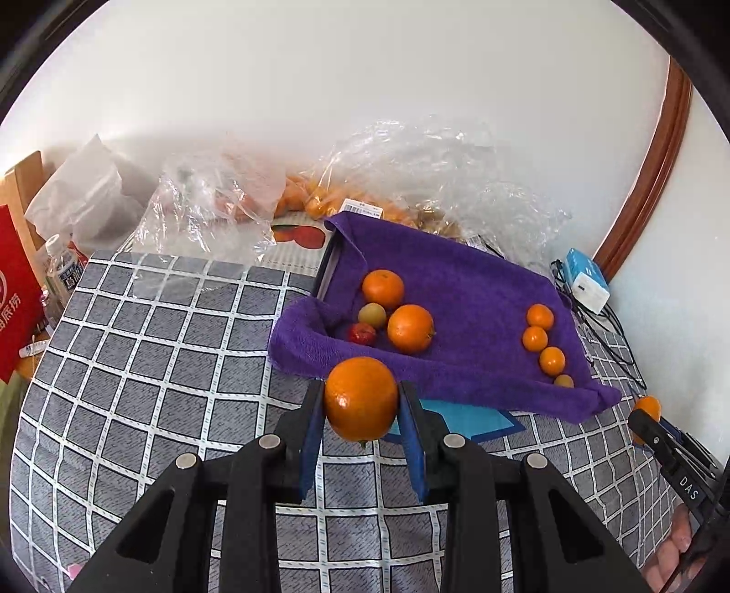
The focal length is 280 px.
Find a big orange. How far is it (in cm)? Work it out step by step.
Location: (361, 390)
Edges: (360, 356), (360, 441)
Size in pixels = 441 - 356 = 85 px
Physical size ≈ 3.4 cm
Depth = focal length × physical size / size in pixels = 280 × 3.4 / 85 = 11.2 cm
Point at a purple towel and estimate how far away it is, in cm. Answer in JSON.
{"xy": [477, 297], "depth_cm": 33.5}
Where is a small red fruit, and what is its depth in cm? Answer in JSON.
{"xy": [361, 332], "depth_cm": 23.3}
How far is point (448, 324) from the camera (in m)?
0.288
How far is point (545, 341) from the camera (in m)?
0.279
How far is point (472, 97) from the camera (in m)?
0.323
